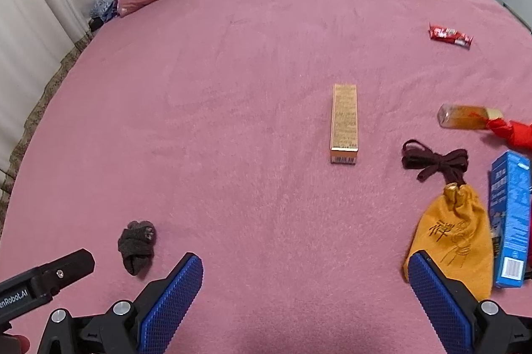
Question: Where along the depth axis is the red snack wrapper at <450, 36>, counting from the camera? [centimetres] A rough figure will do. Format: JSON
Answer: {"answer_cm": 44}

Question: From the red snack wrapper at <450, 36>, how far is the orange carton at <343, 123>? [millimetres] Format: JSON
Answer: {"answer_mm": 369}

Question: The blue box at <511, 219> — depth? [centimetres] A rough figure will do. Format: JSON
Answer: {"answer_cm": 23}

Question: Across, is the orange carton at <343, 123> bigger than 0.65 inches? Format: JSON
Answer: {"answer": true}

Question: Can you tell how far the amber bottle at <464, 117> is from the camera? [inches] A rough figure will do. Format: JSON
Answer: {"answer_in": 13}

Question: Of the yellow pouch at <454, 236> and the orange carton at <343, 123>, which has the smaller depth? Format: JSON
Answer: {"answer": "yellow pouch"}

